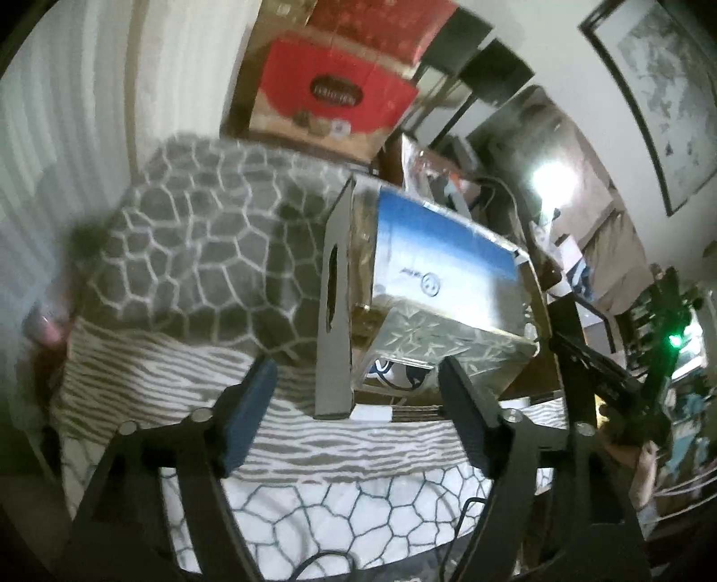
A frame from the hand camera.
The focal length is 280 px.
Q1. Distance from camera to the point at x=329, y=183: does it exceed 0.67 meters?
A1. no

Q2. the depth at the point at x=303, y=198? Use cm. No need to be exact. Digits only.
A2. 26

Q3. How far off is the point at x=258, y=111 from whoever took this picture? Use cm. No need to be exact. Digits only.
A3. 49

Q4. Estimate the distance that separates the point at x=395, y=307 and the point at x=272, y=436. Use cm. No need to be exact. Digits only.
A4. 12

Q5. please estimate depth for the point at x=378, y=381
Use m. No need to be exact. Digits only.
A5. 0.21

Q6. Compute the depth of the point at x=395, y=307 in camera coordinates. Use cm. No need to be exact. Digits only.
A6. 17

